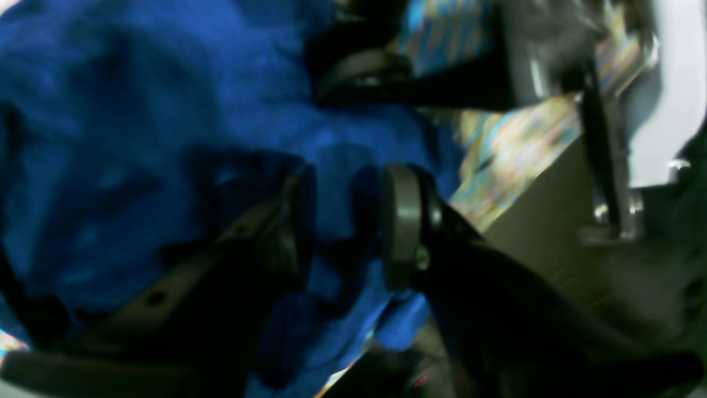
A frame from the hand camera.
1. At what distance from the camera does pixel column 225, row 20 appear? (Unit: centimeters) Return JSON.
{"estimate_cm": 12.8}
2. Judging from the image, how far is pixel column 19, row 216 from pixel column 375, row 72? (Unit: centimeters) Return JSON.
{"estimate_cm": 15.1}
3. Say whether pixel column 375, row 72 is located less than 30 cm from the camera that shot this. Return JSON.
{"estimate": true}
